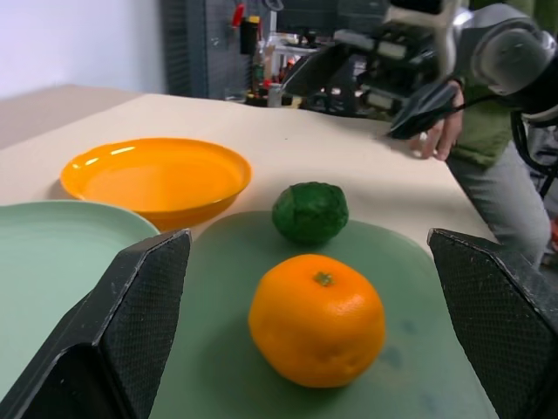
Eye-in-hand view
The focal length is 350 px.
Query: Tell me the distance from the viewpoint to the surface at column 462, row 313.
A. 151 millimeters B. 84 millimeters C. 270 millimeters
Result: B
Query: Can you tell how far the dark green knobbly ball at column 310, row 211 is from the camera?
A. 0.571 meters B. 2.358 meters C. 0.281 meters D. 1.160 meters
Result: C
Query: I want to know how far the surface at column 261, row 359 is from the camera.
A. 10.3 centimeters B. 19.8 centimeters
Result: B
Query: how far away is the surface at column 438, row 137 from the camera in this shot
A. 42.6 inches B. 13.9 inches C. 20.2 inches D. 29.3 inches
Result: C
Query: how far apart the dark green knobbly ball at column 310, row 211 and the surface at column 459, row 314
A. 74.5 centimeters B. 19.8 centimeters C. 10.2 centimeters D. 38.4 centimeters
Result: B
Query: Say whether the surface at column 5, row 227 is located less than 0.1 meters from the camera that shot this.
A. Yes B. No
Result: B
